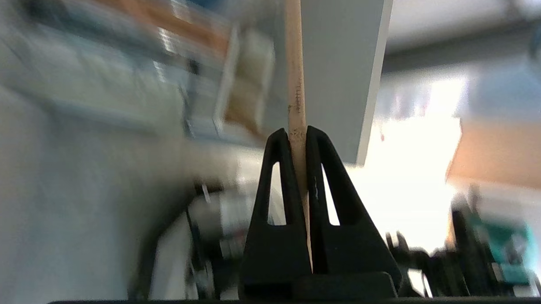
[INFO] point column 147, row 5 observed depth: 416 millimeters.
[INFO] point column 257, row 129 distance from point column 108, row 167: 596 millimeters.
[INFO] viewer distance to point column 108, row 167: 862 millimeters.
[INFO] point column 257, row 129 depth estimate: 503 millimeters.
[INFO] range to point column 311, row 107: 408 millimeters.
[INFO] measured depth of point column 483, row 30: 608 millimeters.
